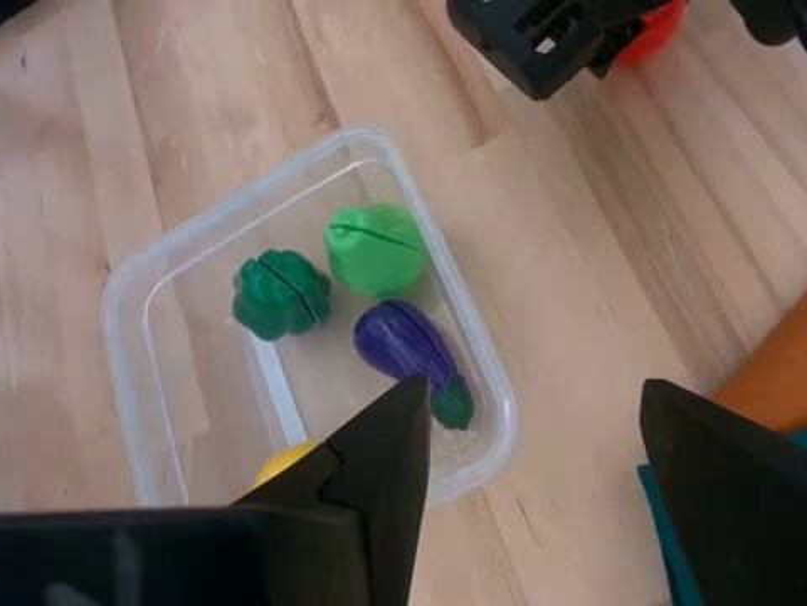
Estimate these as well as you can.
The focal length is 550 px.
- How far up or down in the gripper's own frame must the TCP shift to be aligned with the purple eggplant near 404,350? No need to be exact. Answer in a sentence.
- The up/down offset of the purple eggplant near 404,350 from the tool axis, in the end effector's frame, is 5 cm down.
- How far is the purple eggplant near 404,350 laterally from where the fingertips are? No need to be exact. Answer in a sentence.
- For the fingers to line up with the purple eggplant near 404,350, the hand should shift 5 cm left.
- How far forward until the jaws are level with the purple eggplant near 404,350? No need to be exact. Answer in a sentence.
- The approach depth from the fingertips to the purple eggplant near 404,350 is about 14 cm.
